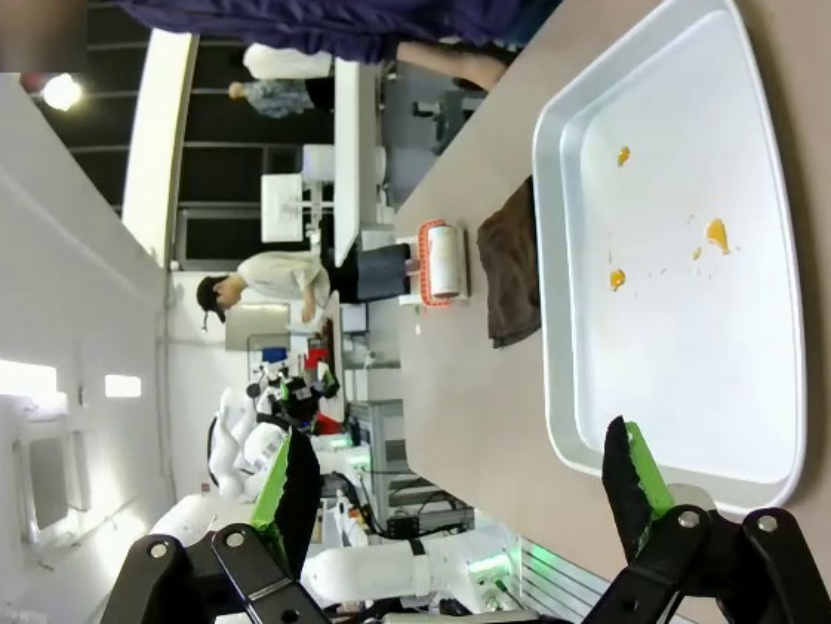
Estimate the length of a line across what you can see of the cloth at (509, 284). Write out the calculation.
True size ≈ 17.1 cm
Edges: (504, 205), (513, 342)
Size in pixels = √((513 − 504)² + (342 − 205)²) = 137 px
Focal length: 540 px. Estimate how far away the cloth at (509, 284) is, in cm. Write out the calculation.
Distance = focal length × true size ÷ size in pixels = 540 × 17.1 ÷ 137 = 67.4 cm
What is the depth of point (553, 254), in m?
0.537
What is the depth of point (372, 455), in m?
2.385
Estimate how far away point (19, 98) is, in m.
2.166
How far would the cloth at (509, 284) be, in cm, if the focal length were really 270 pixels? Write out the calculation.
Distance = focal length × true size ÷ size in pixels = 270 × 17.1 ÷ 137 = 33.7 cm
